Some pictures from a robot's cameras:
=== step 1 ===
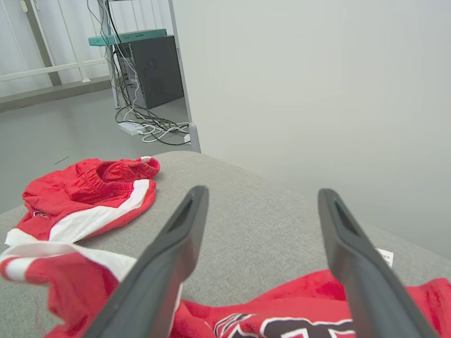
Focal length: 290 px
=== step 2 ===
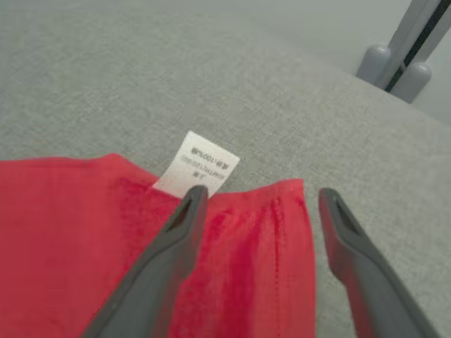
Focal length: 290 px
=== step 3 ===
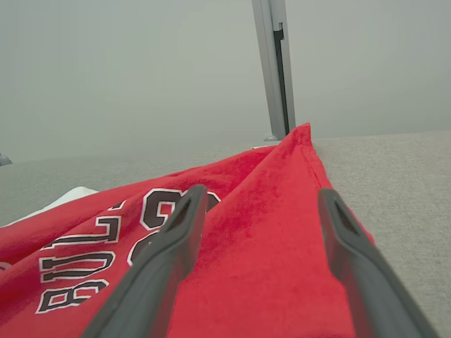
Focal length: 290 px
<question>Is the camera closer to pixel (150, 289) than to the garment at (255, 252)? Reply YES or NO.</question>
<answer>YES.</answer>
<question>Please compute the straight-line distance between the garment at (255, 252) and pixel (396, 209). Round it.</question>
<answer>13 centimetres.</answer>
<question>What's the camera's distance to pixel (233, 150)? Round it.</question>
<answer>43 centimetres.</answer>
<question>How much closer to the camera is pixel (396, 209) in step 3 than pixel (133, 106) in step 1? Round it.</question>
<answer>190 centimetres.</answer>
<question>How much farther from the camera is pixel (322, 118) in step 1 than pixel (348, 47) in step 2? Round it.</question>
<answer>21 centimetres.</answer>
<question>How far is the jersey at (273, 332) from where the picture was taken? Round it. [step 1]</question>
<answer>17 centimetres.</answer>
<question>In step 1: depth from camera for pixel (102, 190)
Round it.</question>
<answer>42 centimetres.</answer>
